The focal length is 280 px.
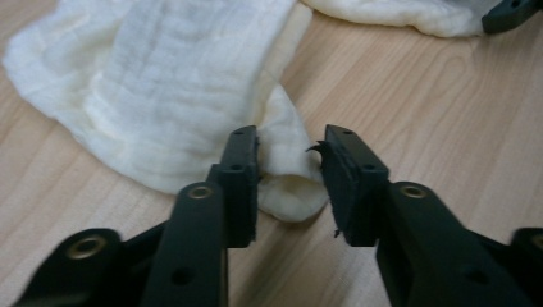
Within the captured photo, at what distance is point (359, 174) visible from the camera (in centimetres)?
7.4

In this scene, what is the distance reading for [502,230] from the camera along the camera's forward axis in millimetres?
109

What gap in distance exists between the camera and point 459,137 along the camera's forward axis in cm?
12.4

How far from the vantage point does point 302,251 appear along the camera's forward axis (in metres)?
0.103

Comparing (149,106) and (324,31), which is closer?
(149,106)

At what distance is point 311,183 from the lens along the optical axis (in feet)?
0.325

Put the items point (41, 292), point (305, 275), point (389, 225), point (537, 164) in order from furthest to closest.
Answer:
1. point (537, 164)
2. point (305, 275)
3. point (389, 225)
4. point (41, 292)

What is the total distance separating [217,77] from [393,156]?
8.2 cm

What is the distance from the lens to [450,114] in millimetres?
129

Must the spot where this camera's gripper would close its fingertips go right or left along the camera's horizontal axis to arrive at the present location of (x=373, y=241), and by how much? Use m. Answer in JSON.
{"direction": "right", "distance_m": 0.019}

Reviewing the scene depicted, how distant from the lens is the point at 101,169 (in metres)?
0.112

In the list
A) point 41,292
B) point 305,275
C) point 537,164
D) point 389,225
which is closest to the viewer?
point 41,292

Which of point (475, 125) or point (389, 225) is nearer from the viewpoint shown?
point (389, 225)

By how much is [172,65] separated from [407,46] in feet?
0.384

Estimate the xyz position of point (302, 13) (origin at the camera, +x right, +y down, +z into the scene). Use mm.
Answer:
(16, -70, 138)

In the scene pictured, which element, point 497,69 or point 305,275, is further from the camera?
point 497,69

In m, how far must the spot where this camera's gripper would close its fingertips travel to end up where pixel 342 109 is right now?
0.035

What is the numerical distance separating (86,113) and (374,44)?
141 millimetres

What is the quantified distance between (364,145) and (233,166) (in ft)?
0.135

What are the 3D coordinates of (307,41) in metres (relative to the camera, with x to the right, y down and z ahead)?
(0.018, -0.057, 0.141)

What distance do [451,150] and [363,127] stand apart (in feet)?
0.131

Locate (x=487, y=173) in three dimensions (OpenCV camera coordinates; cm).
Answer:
(9.3, 0.8, 11.8)

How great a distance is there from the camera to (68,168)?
0.111m

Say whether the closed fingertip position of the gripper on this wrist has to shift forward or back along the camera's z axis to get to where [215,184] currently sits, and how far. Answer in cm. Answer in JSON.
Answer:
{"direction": "back", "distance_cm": 3.7}

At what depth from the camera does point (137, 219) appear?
105mm

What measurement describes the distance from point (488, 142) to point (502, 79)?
0.039 meters

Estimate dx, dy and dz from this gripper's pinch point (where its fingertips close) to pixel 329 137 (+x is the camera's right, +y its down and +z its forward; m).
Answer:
(0.011, -0.008, -0.014)
